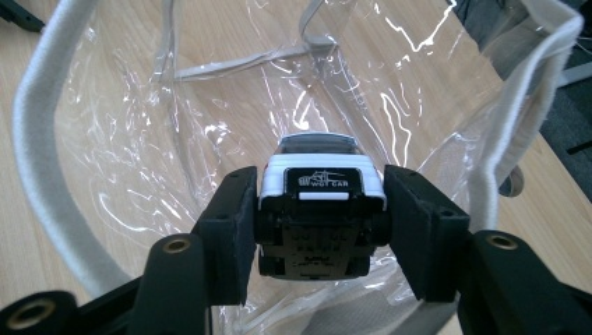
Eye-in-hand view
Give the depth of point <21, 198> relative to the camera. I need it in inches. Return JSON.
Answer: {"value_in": 9.5}
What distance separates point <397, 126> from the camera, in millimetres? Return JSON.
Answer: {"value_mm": 323}
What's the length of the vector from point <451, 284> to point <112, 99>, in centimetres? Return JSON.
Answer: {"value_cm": 30.9}
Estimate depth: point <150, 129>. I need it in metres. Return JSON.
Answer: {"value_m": 0.277}
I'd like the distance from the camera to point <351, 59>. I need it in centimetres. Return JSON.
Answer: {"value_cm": 34.0}
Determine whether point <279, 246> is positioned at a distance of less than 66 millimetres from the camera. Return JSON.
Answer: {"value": false}
